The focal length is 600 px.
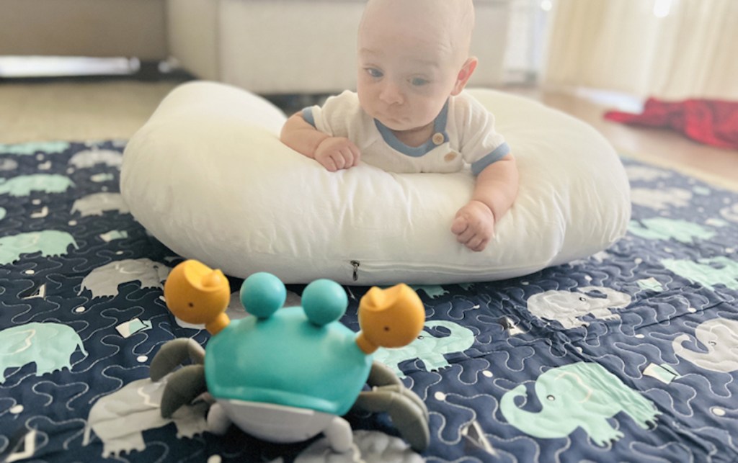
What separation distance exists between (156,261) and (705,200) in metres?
1.29

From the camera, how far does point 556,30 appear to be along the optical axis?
3.11m

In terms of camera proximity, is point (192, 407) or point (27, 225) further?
point (27, 225)

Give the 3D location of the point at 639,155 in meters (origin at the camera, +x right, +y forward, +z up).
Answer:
(0.89, 1.97, 0.25)

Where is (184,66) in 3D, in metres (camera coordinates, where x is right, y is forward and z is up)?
(-0.81, 2.62, 0.72)

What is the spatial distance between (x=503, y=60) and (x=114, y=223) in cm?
204

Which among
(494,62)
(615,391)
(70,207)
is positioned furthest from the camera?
(494,62)

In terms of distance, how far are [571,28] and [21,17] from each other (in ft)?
8.33

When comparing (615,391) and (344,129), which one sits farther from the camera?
(344,129)

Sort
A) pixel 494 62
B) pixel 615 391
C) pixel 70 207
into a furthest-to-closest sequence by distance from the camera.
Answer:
pixel 494 62 > pixel 70 207 > pixel 615 391

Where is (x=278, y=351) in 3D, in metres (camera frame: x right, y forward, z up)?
(-0.08, 0.56, -0.11)

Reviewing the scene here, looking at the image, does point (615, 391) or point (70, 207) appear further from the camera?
point (70, 207)

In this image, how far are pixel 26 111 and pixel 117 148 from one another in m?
0.69

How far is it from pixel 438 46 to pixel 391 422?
492mm

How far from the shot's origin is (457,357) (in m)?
0.77

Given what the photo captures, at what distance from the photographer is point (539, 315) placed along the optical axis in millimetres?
884

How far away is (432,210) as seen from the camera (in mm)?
902

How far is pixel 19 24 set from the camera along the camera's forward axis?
2.44 m

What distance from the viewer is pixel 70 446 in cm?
59

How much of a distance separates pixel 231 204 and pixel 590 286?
0.59 meters

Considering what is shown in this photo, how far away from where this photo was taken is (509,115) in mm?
1223

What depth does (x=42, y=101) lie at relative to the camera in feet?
7.32

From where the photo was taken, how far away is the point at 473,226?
875 millimetres
